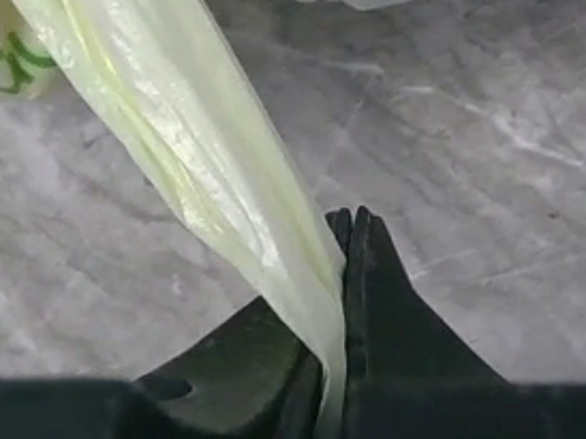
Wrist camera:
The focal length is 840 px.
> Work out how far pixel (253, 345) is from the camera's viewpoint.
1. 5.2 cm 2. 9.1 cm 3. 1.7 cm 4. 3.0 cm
2. 9.1 cm
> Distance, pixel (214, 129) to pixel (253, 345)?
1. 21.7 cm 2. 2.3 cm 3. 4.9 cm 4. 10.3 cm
2. 2.3 cm
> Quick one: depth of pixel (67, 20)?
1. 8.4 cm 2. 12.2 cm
1. 8.4 cm
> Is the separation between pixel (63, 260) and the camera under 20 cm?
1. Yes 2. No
2. No
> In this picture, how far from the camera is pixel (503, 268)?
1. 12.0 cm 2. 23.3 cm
2. 23.3 cm
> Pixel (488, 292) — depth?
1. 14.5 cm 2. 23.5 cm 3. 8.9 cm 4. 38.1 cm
2. 23.5 cm
